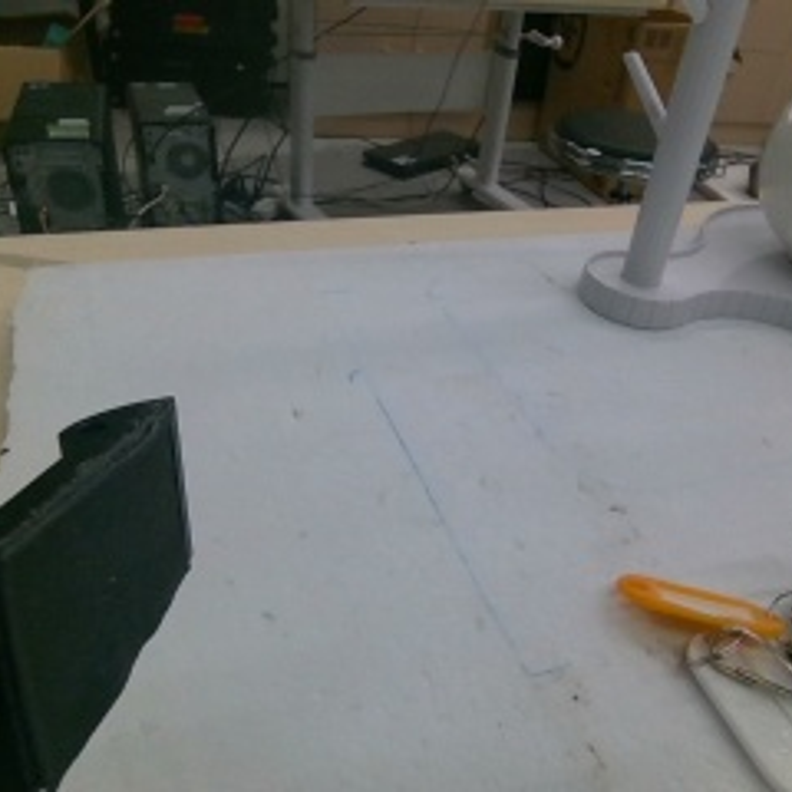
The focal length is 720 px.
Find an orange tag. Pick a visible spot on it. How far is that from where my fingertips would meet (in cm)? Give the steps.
Where the fingertips would meet: at (493, 443), depth ≈ 11.4 cm
Orange tag: at (697, 602), depth ≈ 20.6 cm
Ahead = object depth - fingertip depth = 20.6 - 11.4 = 9.2 cm
Right of the fingertips ≈ 6.7 cm
Down from the fingertips ≈ 5.2 cm
Total distance = √(ahead² + right² + down²) = √(9.2² + 6.7² + 5.2²) = 12.5 cm
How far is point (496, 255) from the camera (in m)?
0.400
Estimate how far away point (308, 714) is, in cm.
17.9
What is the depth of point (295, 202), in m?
1.835
